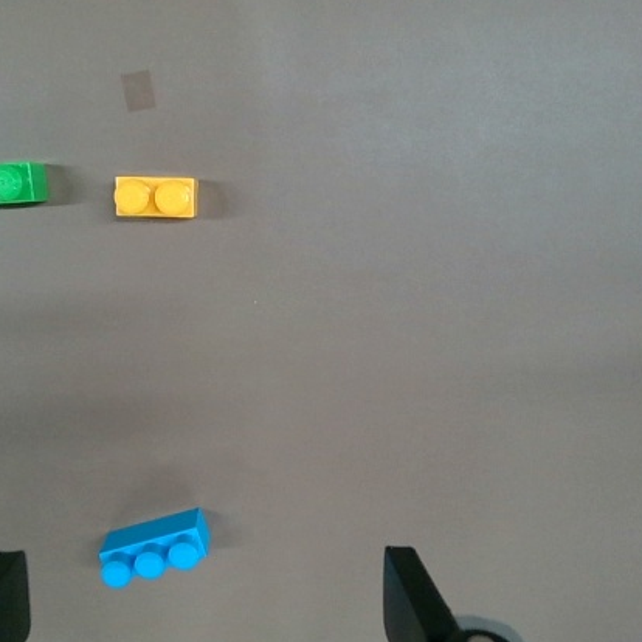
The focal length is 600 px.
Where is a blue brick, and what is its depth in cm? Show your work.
Location: (154, 546)
Edge pixels: (99, 563), (210, 533)
Span in the image = √((210 - 99)² + (563 - 533)²) = 115 px
True span ≈ 10.4 cm
Depth = focal length · true span / span in the image = 600 · 10.4 / 115 = 54.3 cm
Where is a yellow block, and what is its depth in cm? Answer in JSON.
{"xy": [155, 196], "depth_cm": 47.0}
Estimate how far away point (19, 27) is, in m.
0.48
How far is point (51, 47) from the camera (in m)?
0.49
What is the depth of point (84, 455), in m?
0.57
